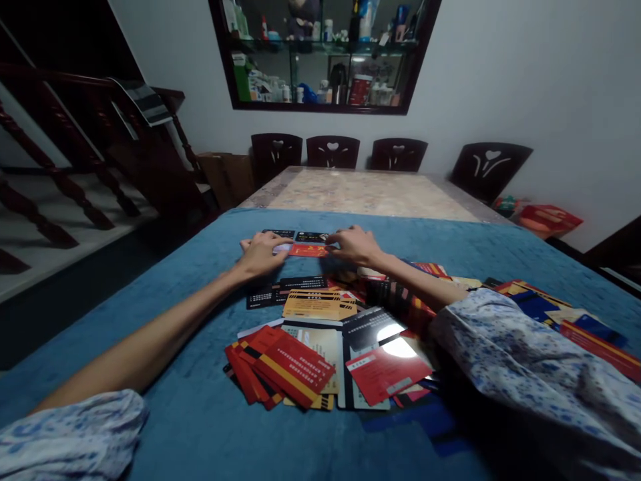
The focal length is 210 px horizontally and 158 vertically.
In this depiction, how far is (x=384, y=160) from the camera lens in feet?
5.46

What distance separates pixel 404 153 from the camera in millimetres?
1641

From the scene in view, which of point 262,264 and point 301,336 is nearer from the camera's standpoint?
point 301,336

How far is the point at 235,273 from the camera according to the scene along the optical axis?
1.035 feet

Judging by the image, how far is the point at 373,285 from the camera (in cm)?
37.2

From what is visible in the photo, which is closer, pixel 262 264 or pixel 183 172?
pixel 262 264

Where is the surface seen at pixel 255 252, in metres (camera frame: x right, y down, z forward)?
(-0.106, 0.027, 0.342)

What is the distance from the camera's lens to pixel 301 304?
0.33m

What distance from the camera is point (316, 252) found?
47.8 cm

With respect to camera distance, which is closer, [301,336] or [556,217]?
[301,336]

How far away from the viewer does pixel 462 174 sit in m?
1.64

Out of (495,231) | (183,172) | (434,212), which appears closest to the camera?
(495,231)

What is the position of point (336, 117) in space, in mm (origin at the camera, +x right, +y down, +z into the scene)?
(116, -1220, 1571)

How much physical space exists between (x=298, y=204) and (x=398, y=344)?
0.62 meters

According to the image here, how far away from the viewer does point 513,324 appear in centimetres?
20.1

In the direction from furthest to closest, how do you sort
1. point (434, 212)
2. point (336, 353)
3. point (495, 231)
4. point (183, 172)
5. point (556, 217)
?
1. point (556, 217)
2. point (183, 172)
3. point (434, 212)
4. point (495, 231)
5. point (336, 353)

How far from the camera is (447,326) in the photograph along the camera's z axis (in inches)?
9.07

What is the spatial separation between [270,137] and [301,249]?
1.65 meters

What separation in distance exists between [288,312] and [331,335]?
3.10 inches

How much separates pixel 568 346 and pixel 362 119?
1916mm

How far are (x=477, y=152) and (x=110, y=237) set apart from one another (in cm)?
248.3

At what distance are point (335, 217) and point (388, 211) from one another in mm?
201

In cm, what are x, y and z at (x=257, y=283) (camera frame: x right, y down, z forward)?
(-11.6, 10.5, 38.5)
